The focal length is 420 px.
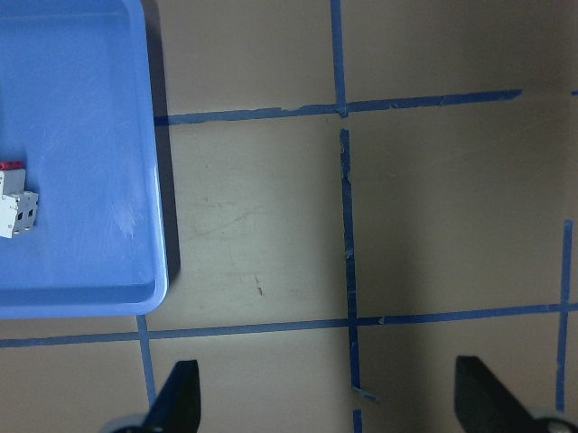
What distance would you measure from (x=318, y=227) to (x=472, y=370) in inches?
13.01

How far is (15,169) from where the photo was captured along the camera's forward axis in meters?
0.432

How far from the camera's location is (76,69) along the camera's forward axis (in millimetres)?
428

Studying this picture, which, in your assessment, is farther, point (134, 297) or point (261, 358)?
point (261, 358)

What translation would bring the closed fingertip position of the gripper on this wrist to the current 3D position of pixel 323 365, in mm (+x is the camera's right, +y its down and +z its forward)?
(25, 115, 329)

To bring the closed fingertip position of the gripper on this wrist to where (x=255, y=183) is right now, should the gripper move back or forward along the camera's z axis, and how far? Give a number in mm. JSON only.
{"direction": "forward", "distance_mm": 290}

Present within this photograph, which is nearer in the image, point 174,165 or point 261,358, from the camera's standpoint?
point 174,165

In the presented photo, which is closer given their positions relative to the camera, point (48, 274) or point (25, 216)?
point (25, 216)

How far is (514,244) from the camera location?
1.514 ft

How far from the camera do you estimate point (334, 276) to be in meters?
0.469

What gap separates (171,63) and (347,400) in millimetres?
426

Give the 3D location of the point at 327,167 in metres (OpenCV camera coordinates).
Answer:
(0.038, -0.054, 0.447)

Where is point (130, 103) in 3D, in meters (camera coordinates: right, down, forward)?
(-0.167, -0.119, 0.434)

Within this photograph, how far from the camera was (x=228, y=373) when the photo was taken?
0.492m

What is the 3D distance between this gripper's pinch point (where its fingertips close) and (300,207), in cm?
30.3

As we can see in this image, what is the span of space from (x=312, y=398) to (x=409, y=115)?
342mm

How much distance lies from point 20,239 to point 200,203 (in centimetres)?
20.5

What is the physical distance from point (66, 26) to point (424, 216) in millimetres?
419

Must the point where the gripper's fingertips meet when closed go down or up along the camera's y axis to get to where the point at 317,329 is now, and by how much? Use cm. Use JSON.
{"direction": "down", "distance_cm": 7.1}

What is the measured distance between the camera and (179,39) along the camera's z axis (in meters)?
0.423

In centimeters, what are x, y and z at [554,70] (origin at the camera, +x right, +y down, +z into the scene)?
(26.9, -15.1, 42.7)

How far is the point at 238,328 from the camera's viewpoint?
481 mm

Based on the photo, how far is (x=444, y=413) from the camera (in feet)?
1.641

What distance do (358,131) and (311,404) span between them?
32.2 centimetres

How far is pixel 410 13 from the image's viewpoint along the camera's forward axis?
418 mm
